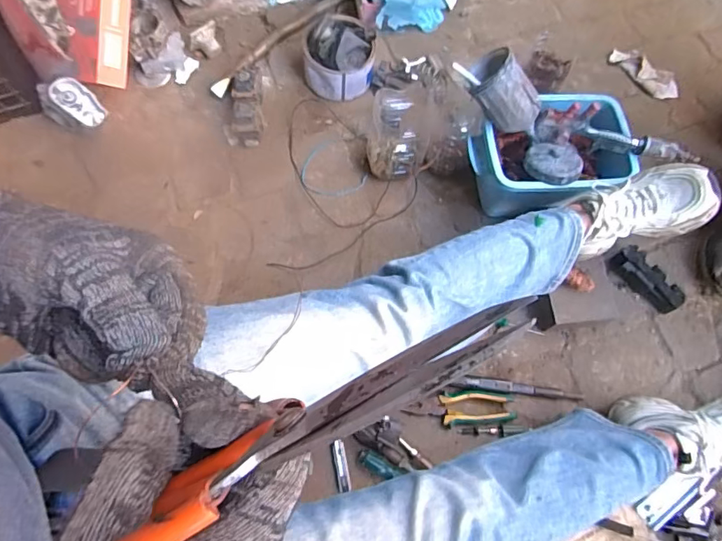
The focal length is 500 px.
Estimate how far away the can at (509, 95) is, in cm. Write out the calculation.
Opposite edges: (481, 58), (531, 131)
Real span ≈ 15.4 cm
Span in the image = sqrt((531 - 481)^2 + (131 - 58)^2) = 88 px
Depth = focal length * real span / span in the image = 500 * 15.4 / 88 = 87.5 cm
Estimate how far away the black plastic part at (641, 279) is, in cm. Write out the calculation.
Opposite edges: (616, 251), (678, 307)
Real span ≈ 15.0 cm
Span in the image = sqrt((678 - 616)^2 + (307 - 251)^2) = 84 px
Depth = focal length * real span / span in the image = 500 * 15.0 / 84 = 89.3 cm
